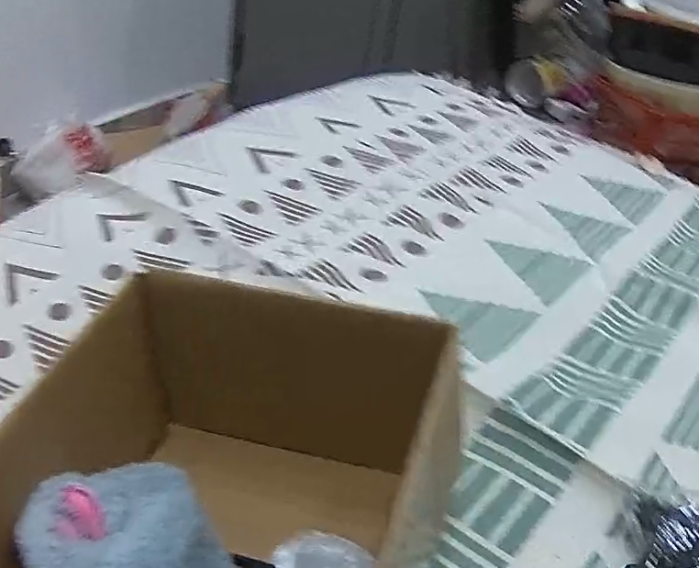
I'm trying to figure out how much farther back point <633, 16> is than point <351, 244>. Any idea?
1) 1.5in 2) 7.9in 3) 4.5in 4) 2.6in
3)
I'd like the distance from the camera to point <369, 259>.
1) 47.4in 2) 18.3in 3) 29.5in
2)
I'd like the distance from the camera to point <306, 23>.
1) 58.3in 2) 91.3in
1)
Quick one: point <108, 286> nearer the lens than point <593, 493>?
1) No 2) Yes
1)
depth of point <401, 37>
1) 76.8in 2) 164.5in 3) 52.5in 4) 112.4in
3)
Find the real distance, not the image one, between point <369, 259> and point <401, 37>.
1) 39.4in 2) 180.2in 3) 18.4in 4) 84.2in
1)
